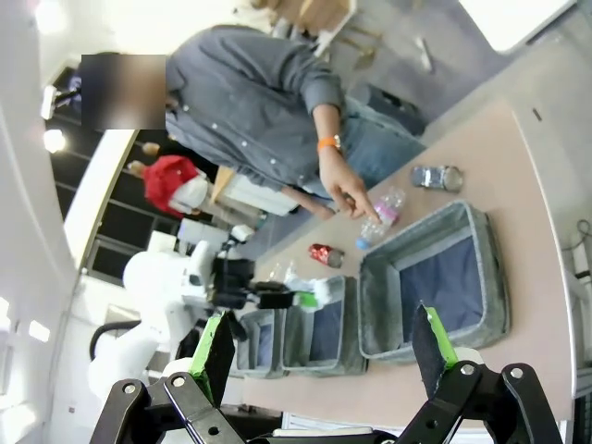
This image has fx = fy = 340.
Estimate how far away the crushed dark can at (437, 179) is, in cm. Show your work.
Actual size ≈ 4.7 cm
Edge pixels: (437, 166), (437, 190)
Size in pixels = 190 - 166 = 24 px
Distance from the camera = focal length * actual size / size in pixels = 340 * 4.7 / 24 = 66.6 cm
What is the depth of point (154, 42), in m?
3.539
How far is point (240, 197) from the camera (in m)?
3.072
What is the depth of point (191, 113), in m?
0.891
